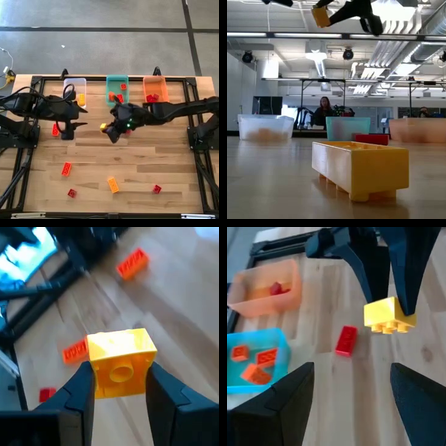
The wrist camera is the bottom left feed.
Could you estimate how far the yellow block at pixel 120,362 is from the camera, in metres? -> 0.095 metres.
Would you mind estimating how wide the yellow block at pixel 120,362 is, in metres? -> 0.031 metres.
